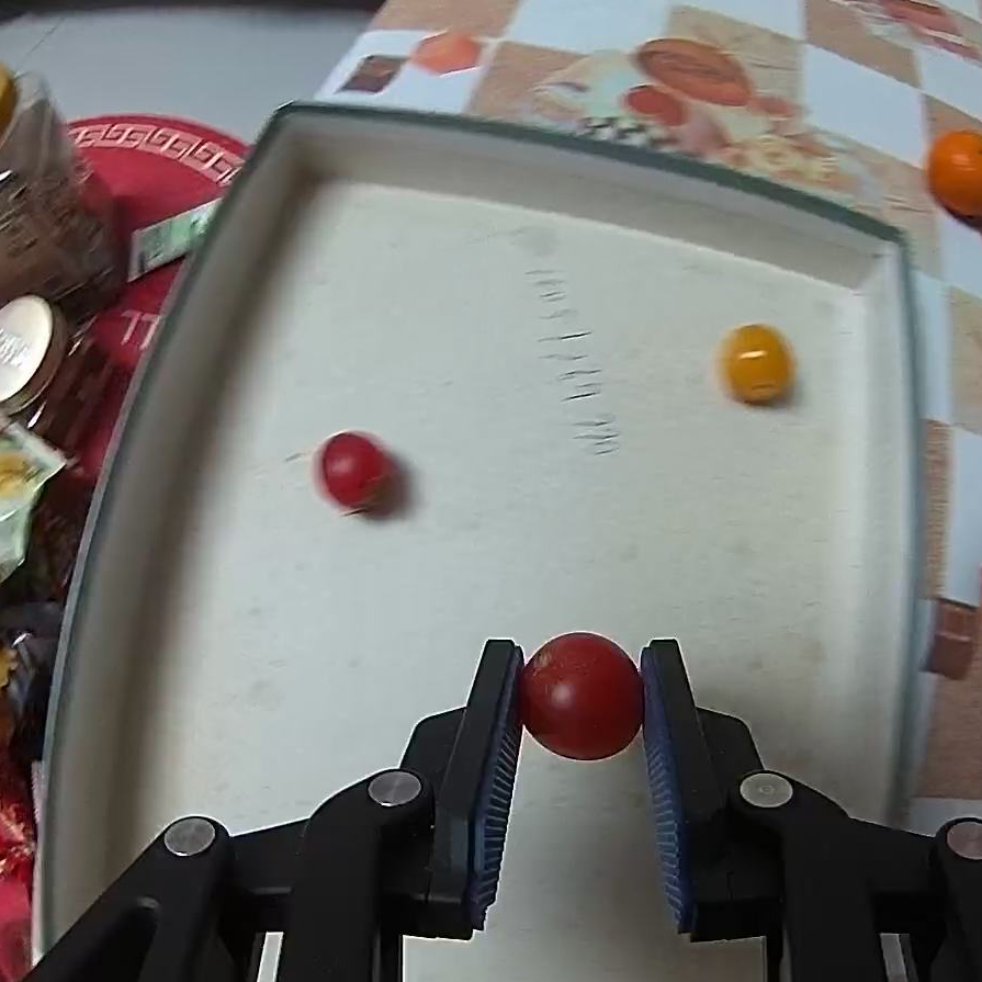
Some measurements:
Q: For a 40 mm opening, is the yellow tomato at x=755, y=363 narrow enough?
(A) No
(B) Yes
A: B
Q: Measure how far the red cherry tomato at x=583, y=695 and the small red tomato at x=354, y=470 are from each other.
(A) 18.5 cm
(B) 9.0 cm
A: B
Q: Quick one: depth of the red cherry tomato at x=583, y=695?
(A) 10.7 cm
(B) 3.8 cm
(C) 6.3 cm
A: A
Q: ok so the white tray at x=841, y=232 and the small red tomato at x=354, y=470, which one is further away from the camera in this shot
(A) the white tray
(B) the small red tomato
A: A
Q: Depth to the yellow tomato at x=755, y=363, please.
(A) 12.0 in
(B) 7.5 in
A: B
